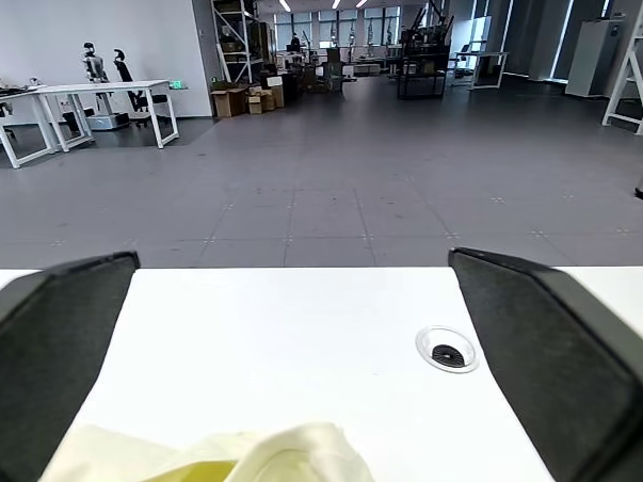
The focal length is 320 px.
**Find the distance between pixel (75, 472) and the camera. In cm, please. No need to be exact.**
around 25 centimetres

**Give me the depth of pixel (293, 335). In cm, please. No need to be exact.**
around 38 centimetres

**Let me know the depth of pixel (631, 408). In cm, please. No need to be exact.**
around 4 centimetres

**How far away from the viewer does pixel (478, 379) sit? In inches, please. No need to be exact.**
around 12 inches

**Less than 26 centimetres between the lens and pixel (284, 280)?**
no

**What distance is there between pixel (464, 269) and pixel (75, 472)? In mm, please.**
around 337 millimetres

